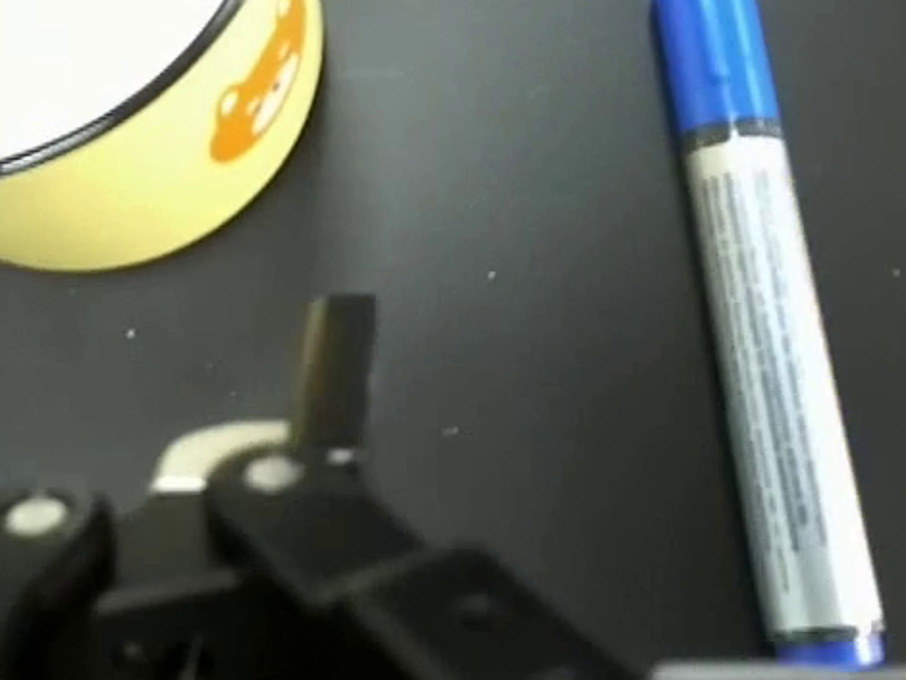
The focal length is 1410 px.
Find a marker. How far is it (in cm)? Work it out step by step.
Location: (716, 66)
Opposite edges: (709, 317), (816, 295)
Size in pixels = sqrt((816 - 709)**2 + (317 - 295)**2) = 109 px
Physical size ~ 1.9 cm
Depth = focal length * physical size / size in pixels = 1410 * 1.9 / 109 = 24.6 cm
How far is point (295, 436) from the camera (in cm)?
12.7
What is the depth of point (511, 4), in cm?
26.9
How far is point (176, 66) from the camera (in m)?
0.173
